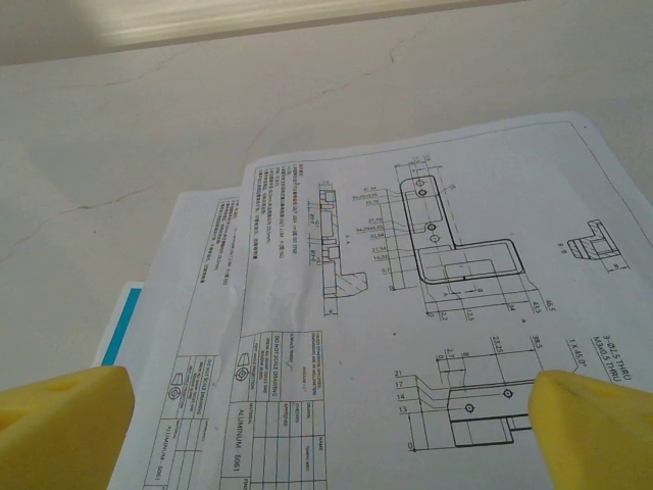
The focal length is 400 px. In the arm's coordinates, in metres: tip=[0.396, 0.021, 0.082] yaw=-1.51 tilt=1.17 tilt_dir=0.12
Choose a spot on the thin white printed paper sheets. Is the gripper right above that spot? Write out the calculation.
Thin white printed paper sheets: at (429, 306)
Going straight down, the gripper lands at: (355, 457)
Error right in the picture ~ 0.036 m
Error up in the picture ~ 0.060 m
Picture right, in the arm's axes = (cos(yaw), sin(yaw)) = (cos(-1.51), sin(-1.51)) = (0.061, -0.998)
Picture up, in the arm's axes = (-sin(yaw), cos(yaw)) = (0.998, 0.061)
Move = error right * picture right + error up * picture up = 0.036 * (0.061, -0.998) + 0.060 * (0.998, 0.061) = (0.062, -0.032) m
Target = tip + move = (0.396, 0.021) + (0.062, -0.032) = (0.458, -0.011) m
Length of the move = sqrt(0.062**2 + (-0.032)**2) = 0.070 m
Lined up (within 0.02 m)? 0.070 >= 0.02, so no
